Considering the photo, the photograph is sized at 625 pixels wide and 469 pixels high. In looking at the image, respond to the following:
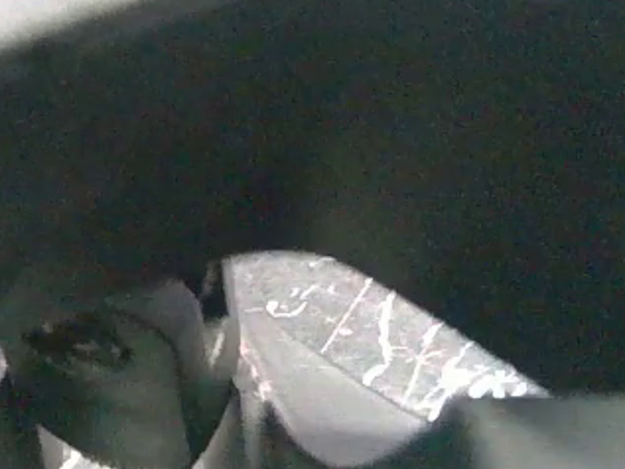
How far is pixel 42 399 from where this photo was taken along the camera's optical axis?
0.289 ft

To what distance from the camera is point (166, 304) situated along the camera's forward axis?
3.04 inches

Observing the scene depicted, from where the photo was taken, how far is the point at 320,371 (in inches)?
3.91

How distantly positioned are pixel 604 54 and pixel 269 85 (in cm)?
1.8

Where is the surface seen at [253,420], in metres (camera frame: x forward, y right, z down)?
(0.094, -0.007, 0.020)

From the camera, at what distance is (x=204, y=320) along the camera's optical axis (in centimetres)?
8.4

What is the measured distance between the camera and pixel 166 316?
0.256 feet

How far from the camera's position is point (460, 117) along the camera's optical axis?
52 millimetres

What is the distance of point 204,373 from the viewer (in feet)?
0.288

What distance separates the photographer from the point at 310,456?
0.232ft

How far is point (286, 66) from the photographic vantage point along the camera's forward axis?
0.160 ft

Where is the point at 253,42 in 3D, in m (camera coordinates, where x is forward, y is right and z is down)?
(0.047, -0.003, -0.011)

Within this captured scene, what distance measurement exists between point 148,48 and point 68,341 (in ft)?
0.142

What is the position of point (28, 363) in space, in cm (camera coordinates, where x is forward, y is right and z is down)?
(8.5, -2.9, 1.3)
